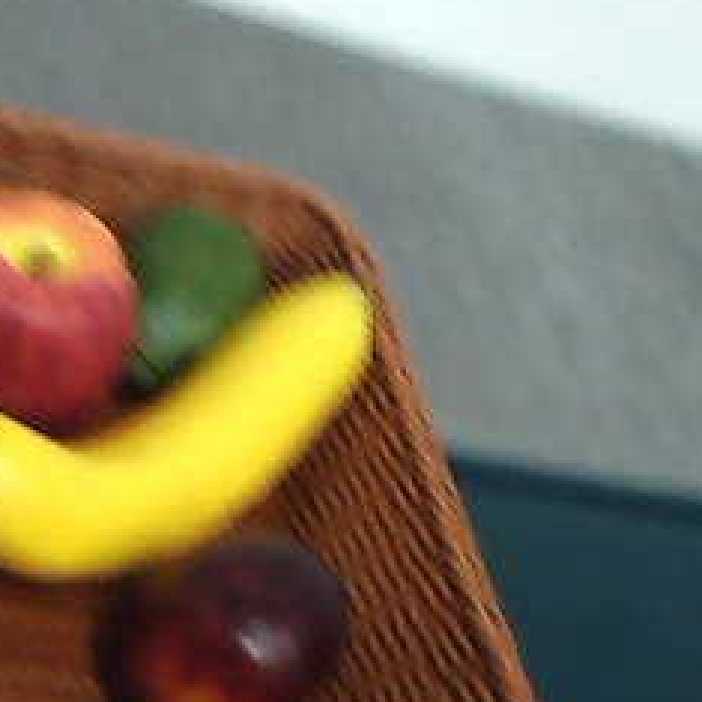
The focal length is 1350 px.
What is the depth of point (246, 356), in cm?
43.8
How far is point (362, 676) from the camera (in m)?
0.416
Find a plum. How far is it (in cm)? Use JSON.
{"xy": [219, 640], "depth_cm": 34.6}
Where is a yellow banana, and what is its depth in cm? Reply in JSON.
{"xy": [46, 506], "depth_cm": 36.0}
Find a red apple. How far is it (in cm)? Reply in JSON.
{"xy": [22, 267], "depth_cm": 39.4}
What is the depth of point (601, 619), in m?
0.513
